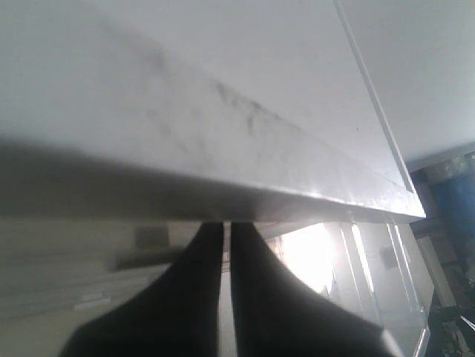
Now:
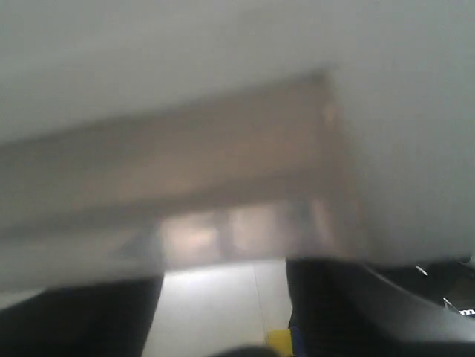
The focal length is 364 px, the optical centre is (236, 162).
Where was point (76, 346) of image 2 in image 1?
on the gripper
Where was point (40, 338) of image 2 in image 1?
on the gripper
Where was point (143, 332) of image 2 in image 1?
on the gripper
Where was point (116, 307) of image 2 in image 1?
on the gripper
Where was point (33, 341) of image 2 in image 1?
on the gripper
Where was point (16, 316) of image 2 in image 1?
on the gripper
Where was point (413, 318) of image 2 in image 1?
on the gripper
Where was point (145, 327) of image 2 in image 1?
on the gripper
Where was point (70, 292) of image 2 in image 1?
on the gripper
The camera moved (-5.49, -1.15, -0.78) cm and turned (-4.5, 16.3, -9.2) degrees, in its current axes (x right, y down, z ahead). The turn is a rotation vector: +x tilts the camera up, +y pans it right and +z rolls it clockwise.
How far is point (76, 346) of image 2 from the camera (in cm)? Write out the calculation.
In image 1: it moves with the camera, so can't triangulate
Depth ~ 5.4 cm
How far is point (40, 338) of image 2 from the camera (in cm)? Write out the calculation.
In image 1: it moves with the camera, so can't triangulate
Depth ~ 5.3 cm
